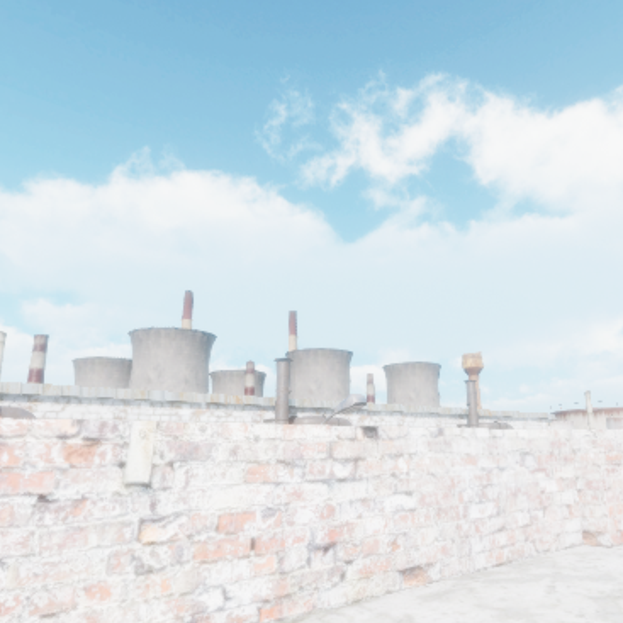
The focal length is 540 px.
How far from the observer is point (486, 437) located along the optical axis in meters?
3.34

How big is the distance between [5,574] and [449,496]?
83.9 inches

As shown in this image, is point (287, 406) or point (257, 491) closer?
point (257, 491)

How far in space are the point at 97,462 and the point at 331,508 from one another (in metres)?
1.08

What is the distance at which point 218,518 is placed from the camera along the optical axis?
223cm

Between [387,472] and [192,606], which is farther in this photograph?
[387,472]

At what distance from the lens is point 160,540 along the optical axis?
2.09 metres

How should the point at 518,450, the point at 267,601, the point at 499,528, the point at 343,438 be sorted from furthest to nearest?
1. the point at 518,450
2. the point at 499,528
3. the point at 343,438
4. the point at 267,601

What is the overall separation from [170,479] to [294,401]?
23.7m

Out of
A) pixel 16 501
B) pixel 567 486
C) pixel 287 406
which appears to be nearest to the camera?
pixel 16 501

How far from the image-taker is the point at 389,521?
9.00 ft

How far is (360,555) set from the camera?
2598 mm

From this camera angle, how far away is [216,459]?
228 cm

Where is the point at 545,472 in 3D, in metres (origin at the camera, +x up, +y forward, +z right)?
(-1.14, 3.64, 1.64)

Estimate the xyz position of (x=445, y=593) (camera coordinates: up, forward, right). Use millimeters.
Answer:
(-1386, 2616, 668)

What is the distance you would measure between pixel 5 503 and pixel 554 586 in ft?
8.07

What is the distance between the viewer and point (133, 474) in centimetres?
208

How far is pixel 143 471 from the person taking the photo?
2106mm

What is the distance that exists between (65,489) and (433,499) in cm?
187

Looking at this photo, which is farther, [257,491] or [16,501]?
[257,491]

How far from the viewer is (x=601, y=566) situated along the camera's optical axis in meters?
3.05

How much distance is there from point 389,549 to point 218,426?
1.12 metres

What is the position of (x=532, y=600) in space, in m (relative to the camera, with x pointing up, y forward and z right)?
(-1.34, 2.42, 1.03)
